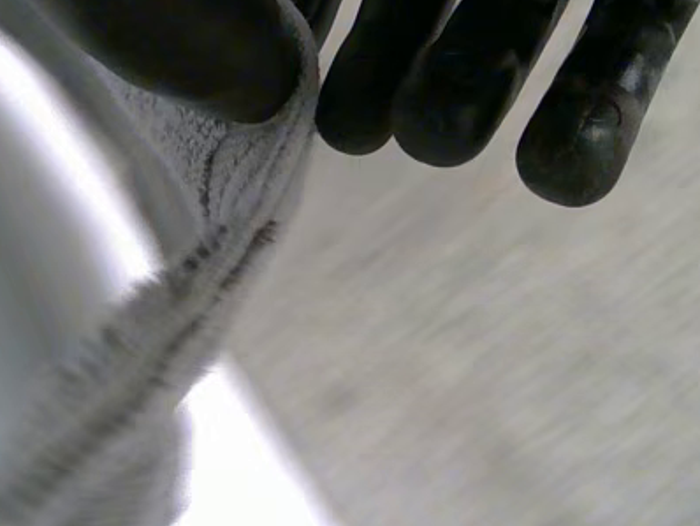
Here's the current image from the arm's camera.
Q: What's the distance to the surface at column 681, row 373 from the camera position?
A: Roughly 20.1 in.
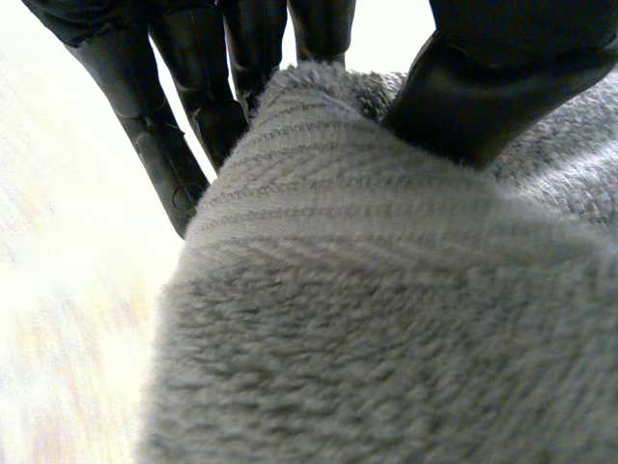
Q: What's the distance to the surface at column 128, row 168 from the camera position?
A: Roughly 24.0 in.
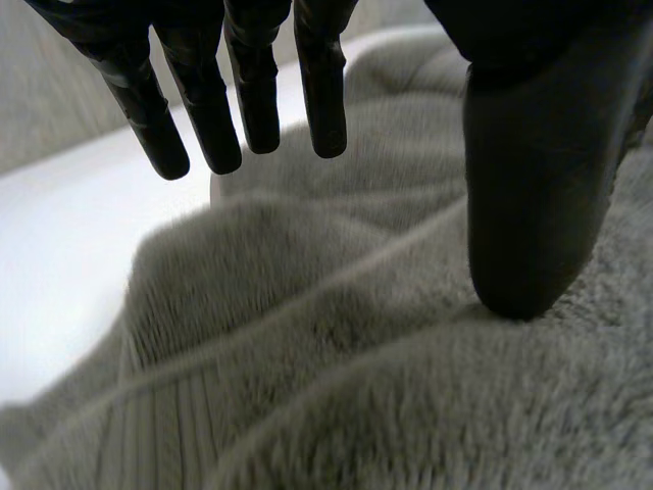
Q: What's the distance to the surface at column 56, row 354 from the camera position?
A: Roughly 10.4 in.
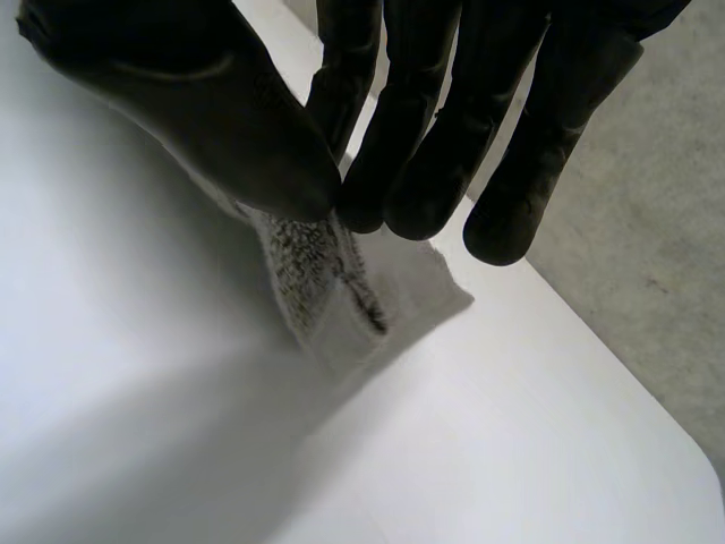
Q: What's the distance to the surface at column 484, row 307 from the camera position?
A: Roughly 19.4 in.
